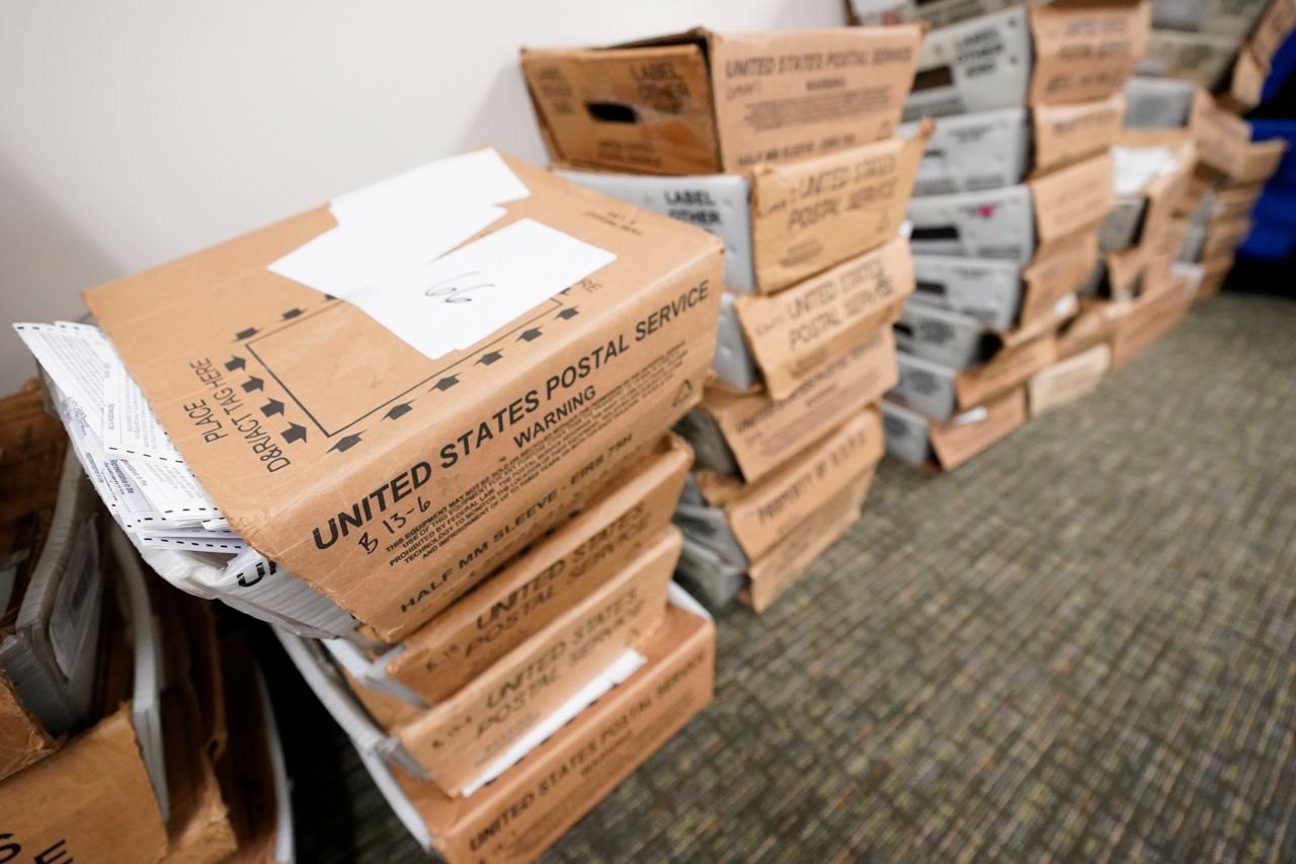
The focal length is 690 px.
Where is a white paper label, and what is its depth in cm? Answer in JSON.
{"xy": [480, 287], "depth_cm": 42.0}
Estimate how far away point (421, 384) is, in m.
0.364
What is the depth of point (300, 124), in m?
0.608
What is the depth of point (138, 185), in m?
0.560
